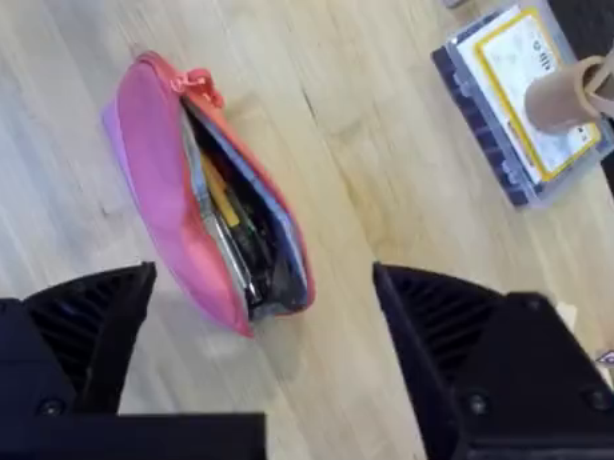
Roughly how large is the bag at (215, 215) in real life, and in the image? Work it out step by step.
Actual size: about 22.2 cm
Edges: (128, 70), (274, 314)
Size in the image = sqrt((274 - 128)^2 + (314 - 70)^2) = 284 px
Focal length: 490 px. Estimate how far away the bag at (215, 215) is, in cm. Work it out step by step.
Depth = focal length * actual size / size in the image = 490 * 22.2 / 284 = 38.3 cm
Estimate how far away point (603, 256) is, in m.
0.56
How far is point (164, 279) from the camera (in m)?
0.41
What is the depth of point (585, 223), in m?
0.55
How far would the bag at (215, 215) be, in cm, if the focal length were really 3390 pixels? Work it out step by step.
Depth = focal length * actual size / size in the image = 3390 * 22.2 / 284 = 265.0 cm
